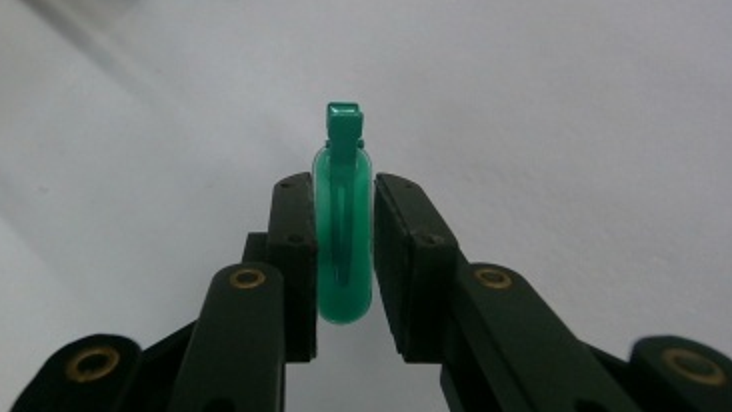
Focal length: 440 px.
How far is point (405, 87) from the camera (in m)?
0.15
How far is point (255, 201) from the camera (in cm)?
15.5
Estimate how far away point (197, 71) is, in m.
0.16
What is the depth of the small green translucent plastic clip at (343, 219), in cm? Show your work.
True span ~ 4.9 cm
Edges: (343, 105), (343, 323)
Span in the image = 323 - 105 = 218 px
Distance from the camera = focal length * true span / span in the image = 440 * 4.9 / 218 = 9.9 cm
